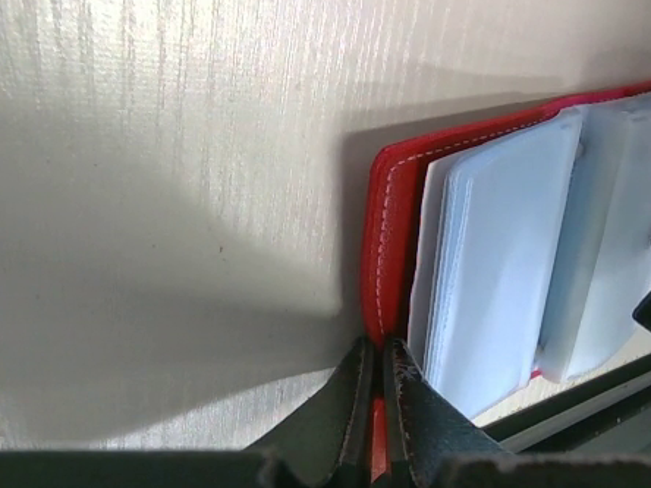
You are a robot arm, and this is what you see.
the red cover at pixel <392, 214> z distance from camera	130 mm
